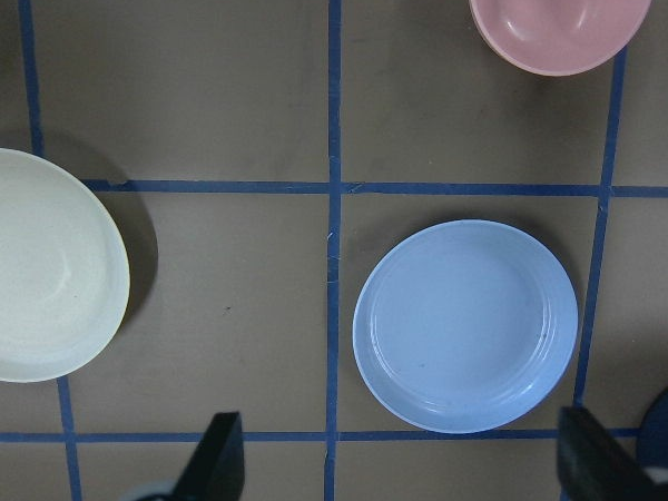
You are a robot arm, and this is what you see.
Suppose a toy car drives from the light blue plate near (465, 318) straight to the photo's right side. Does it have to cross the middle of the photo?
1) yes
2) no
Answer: 2
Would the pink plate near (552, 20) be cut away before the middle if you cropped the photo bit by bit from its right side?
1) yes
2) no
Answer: 1
